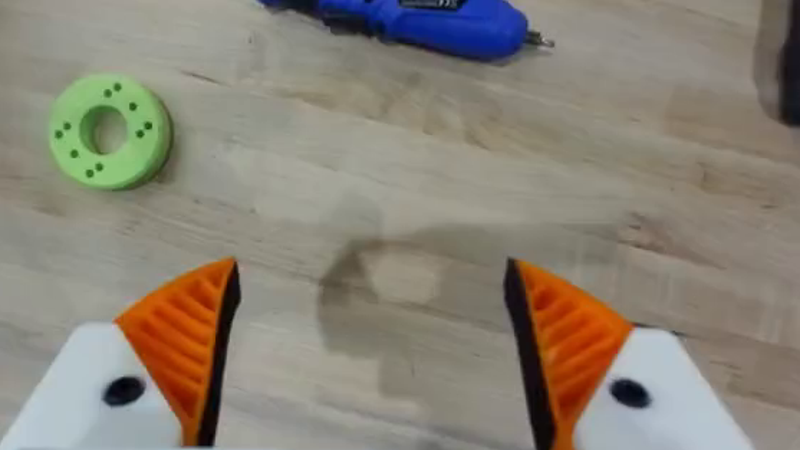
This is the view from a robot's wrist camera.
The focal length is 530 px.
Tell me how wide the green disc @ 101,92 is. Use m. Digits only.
0.091

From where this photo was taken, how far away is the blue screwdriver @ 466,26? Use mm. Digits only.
379

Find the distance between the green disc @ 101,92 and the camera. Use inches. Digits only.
15.8

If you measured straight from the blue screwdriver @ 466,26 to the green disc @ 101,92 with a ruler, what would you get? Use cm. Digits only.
27.9

